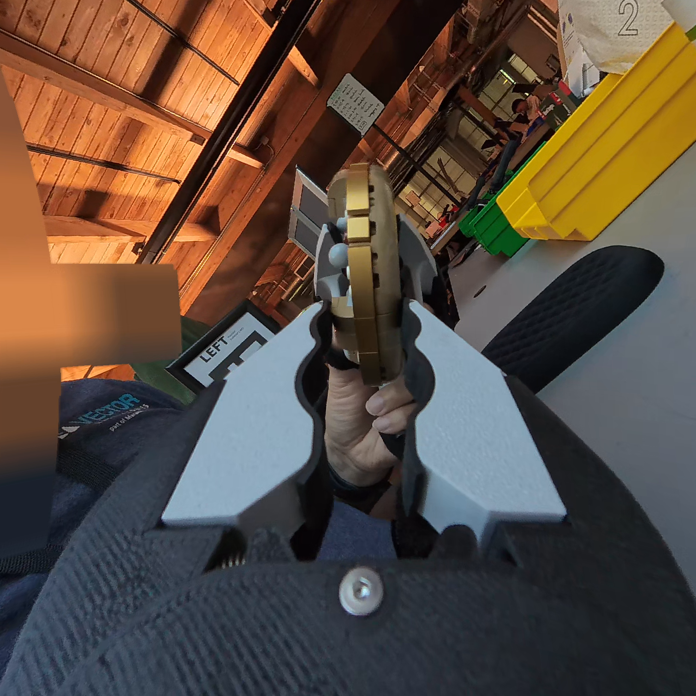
The z-distance from the camera to the point at (367, 247) is 12.6 centimeters.
Between the point at (133, 205) and the point at (163, 411), the lens is nearest to the point at (163, 411).
The straight-line distance between the point at (29, 4) and the point at (163, 411) is 322.8 centimeters.
Of the point at (29, 4) and the point at (355, 507), the one sitting further away is the point at (29, 4).
The distance from the point at (678, 173) to the point at (125, 154) is 427.5 centimeters.
